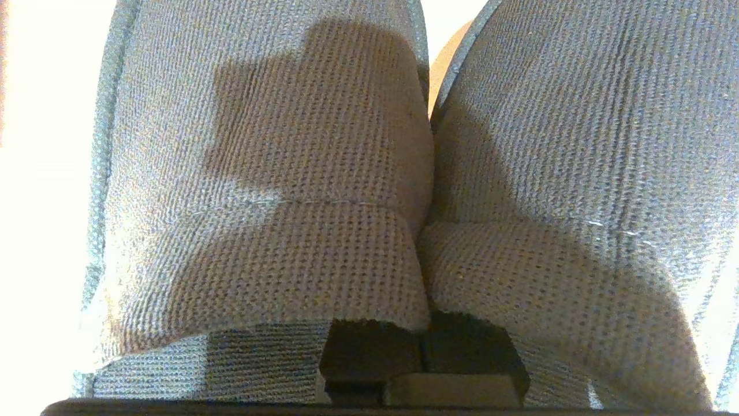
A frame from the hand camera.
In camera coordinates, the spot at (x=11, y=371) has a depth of 292 millimetres.
